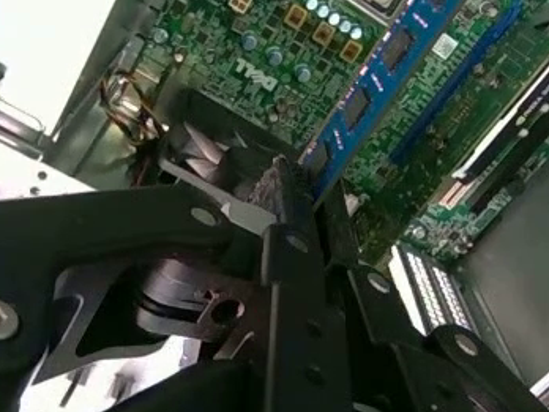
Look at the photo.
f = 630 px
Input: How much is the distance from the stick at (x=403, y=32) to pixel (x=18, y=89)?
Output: ~0.140m
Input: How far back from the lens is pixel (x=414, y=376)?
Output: ~0.096m
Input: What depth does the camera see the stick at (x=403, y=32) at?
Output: ~0.157m
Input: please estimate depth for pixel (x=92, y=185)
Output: ~0.231m
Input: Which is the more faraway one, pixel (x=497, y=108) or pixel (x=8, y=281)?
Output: pixel (x=497, y=108)
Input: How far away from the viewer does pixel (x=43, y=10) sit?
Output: ~0.211m
